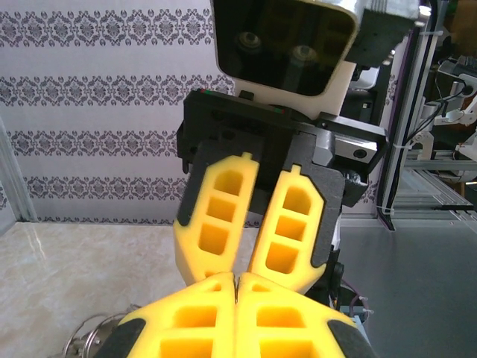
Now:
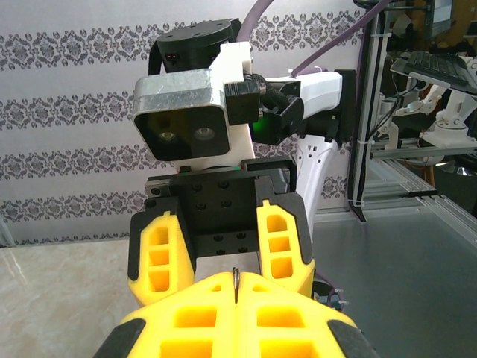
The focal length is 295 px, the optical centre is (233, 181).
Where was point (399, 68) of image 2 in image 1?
[447, 69]
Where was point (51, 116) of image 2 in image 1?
[84, 95]
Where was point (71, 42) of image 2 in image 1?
[110, 22]
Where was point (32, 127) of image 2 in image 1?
[65, 105]
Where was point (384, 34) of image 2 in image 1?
[434, 32]
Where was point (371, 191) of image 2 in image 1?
[401, 200]
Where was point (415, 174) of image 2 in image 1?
[449, 187]
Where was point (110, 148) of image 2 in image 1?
[138, 132]
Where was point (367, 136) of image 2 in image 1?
[404, 140]
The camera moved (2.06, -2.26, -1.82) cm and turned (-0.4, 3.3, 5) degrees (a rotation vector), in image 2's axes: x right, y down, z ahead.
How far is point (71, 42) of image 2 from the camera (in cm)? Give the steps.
Match in image 1: (110, 22)
Lens distortion: small
With the camera's turn undone = (110, 22) rotated by (0.4, -3.3, -5) degrees = (75, 27)
Shift in y = 27 - 42 = -15 px
Pixels from centre = 27 - 181 = -154 px
Depth = (focal length * move down - pixels from centre * move ahead) / shift = (295 * (-2.26) - (-154) * (-1.82)) / (-15) = (-666.7 - 280.28) / (-15) = -946.98 / (-15) = 63.1 cm
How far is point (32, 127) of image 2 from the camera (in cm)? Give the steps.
Match in image 1: (65, 105)
Lens distortion: small
With the camera's turn undone = (65, 105) rotated by (0.4, -3.3, -5) degrees = (35, 116)
Shift in y = 116 - 127 = -11 px
Pixels from centre = 116 - 181 = -65 px
Depth = (focal length * move down - pixels from centre * move ahead) / shift = (295 * (-2.26) - (-65) * (-1.82)) / (-11) = (-666.7 - 118.3) / (-11) = -785 / (-11) = 71.4 cm
